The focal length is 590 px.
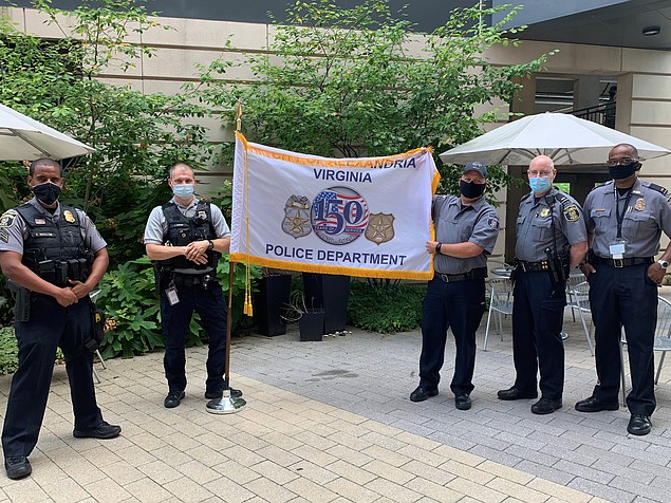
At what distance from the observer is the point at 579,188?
16.0m

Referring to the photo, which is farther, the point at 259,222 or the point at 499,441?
the point at 259,222

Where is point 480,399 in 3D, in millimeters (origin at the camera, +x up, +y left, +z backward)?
(-1340, -1307, -5356)

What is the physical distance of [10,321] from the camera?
7595 mm

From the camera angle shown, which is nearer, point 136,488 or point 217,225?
point 136,488

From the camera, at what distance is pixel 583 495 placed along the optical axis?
11.7 feet

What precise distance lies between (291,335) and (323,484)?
4356mm

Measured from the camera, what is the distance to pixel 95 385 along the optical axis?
585 cm

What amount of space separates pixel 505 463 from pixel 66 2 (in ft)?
28.3

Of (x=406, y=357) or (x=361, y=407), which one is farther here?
(x=406, y=357)

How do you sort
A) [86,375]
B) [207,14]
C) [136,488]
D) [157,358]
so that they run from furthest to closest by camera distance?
1. [207,14]
2. [157,358]
3. [86,375]
4. [136,488]

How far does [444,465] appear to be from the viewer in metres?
4.00

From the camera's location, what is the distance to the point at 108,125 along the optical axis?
7.64 metres

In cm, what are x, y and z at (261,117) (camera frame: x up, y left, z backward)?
(193, 107, -862)

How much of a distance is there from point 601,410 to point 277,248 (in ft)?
10.2

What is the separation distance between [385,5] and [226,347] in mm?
6511

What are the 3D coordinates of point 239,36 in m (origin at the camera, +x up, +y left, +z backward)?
(3.44, 1.54, -9.54)

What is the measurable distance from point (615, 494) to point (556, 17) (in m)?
8.52

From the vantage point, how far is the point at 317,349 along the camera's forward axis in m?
7.35

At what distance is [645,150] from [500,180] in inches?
95.4

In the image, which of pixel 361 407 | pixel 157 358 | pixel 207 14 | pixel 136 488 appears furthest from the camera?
pixel 207 14

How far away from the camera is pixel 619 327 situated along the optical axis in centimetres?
482

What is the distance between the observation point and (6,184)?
272 inches
